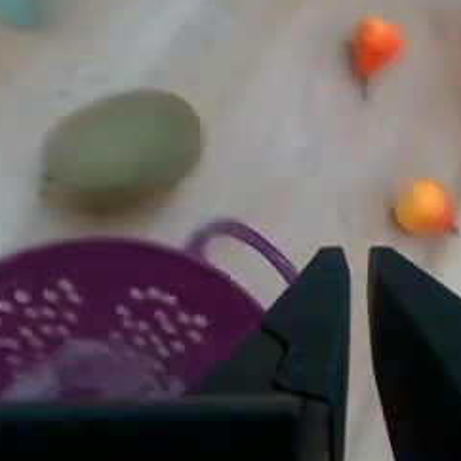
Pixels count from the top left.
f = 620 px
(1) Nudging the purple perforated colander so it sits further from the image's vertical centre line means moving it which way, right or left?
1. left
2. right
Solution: 1. left
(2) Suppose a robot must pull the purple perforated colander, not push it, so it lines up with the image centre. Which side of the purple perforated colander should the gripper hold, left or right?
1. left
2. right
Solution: 2. right
